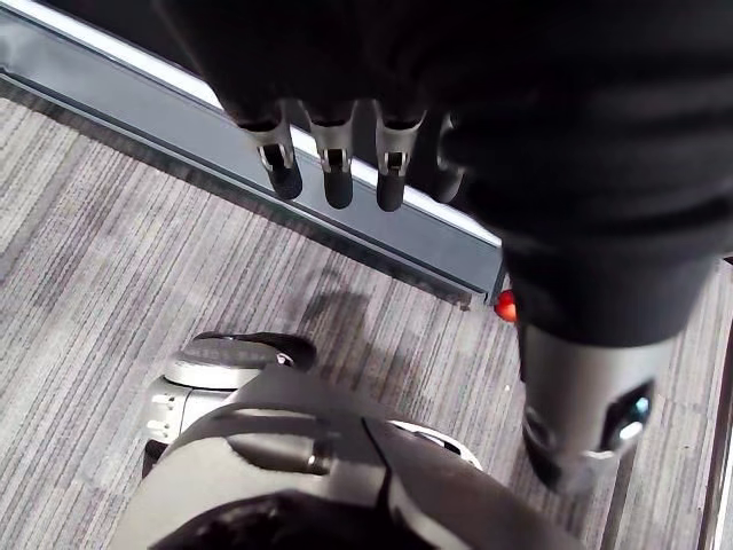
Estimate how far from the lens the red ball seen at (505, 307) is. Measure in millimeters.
602 mm
